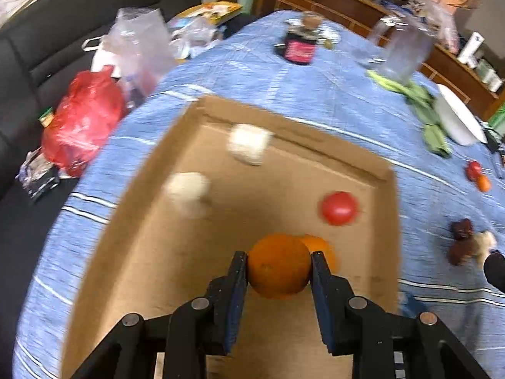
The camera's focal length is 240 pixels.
distance from the red tomato at pixel 339,207 to the open cardboard box at pixel 134,245	16.4cm.
farther target (the dark jar at pixel 299,47, the open cardboard box at pixel 134,245)	The dark jar.
width of the red tomato at pixel 339,207 in scene	3.6cm.
depth at the red tomato at pixel 339,207	18.8cm.
